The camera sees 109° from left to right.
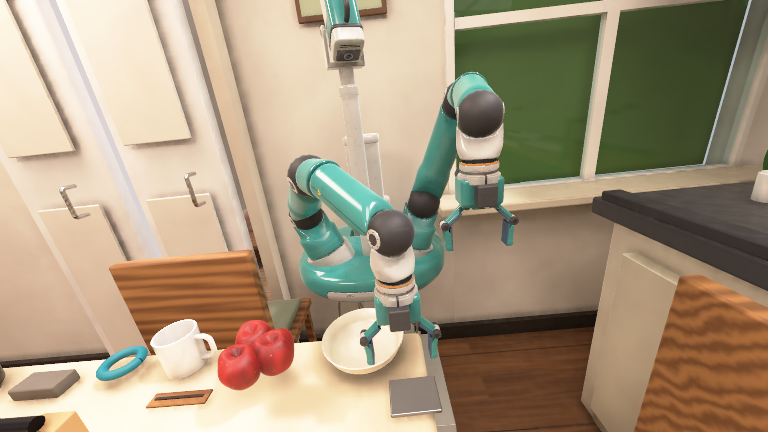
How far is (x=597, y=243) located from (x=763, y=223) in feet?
2.774

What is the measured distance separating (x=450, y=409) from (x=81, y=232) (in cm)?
177.1

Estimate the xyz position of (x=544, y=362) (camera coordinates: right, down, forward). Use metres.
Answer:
(0.817, 0.746, 1.405)

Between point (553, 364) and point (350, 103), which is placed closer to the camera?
point (350, 103)

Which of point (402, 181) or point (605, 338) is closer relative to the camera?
point (605, 338)

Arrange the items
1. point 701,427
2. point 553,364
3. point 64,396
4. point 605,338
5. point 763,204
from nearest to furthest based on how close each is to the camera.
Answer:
point 701,427 → point 64,396 → point 763,204 → point 605,338 → point 553,364

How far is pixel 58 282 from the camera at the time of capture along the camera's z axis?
1528 millimetres

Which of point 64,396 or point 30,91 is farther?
point 30,91

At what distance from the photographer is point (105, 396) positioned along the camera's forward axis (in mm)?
581

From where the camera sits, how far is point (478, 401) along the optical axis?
49.33 inches

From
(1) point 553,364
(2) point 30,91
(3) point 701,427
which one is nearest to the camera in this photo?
(3) point 701,427

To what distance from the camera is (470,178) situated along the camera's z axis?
44.8 centimetres

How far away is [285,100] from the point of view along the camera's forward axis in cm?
122.4

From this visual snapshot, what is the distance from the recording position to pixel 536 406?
1207 millimetres

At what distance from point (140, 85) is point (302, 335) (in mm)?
1427

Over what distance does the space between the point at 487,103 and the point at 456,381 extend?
138.0cm

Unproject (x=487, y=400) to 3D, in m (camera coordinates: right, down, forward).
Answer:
(0.470, 0.837, 1.253)

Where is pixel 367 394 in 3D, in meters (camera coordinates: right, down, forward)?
(-0.031, 0.339, 0.525)

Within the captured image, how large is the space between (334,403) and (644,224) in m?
0.920

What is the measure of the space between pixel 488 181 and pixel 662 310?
0.727 metres

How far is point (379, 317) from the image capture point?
43.1 cm

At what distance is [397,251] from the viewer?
1.298 ft

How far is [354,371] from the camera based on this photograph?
21.01 inches
